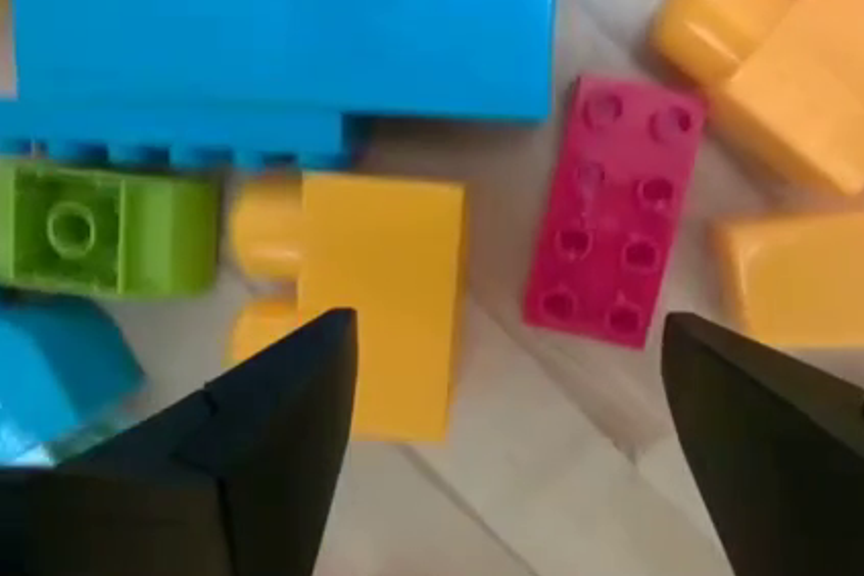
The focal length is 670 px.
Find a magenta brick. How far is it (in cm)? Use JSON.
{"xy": [613, 211], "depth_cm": 16.0}
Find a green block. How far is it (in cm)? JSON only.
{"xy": [82, 231], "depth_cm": 17.7}
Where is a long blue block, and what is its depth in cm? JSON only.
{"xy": [286, 5], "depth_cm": 15.1}
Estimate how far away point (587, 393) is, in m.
0.186
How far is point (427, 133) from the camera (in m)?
0.182
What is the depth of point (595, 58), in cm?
17.5
